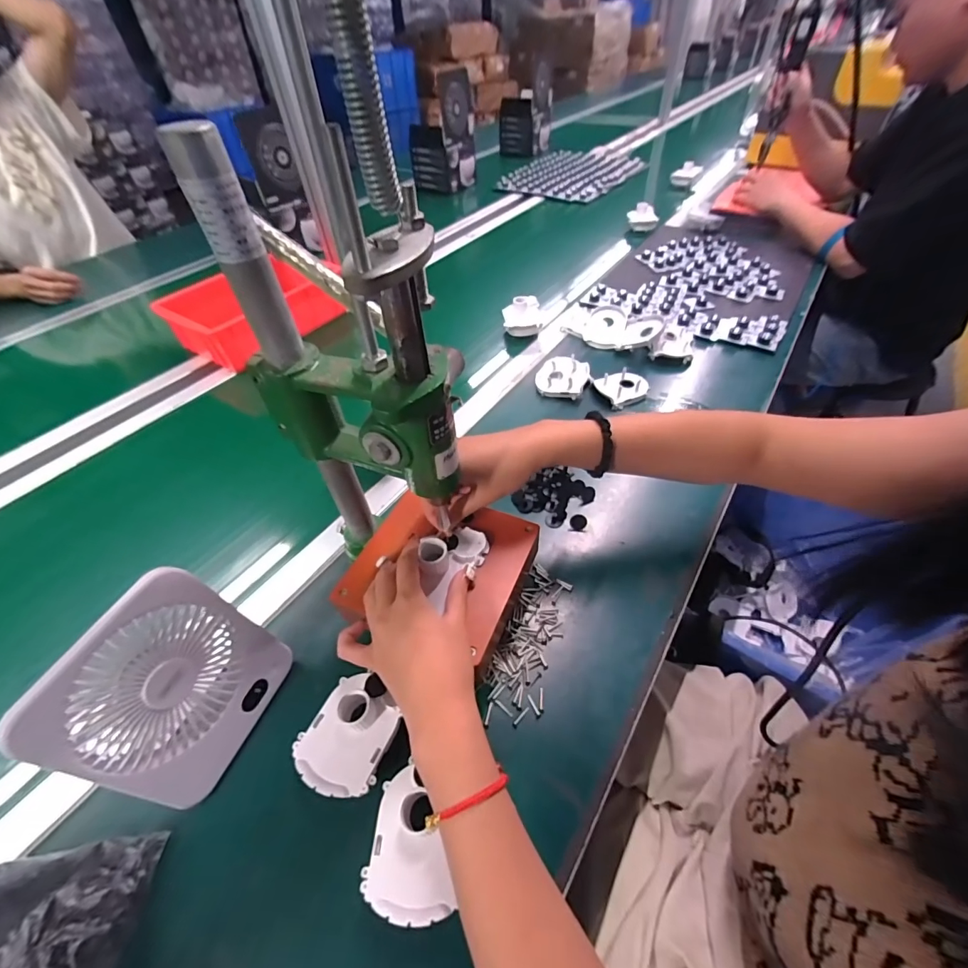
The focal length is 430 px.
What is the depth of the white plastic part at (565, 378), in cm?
67.2
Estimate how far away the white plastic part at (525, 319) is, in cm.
78.6
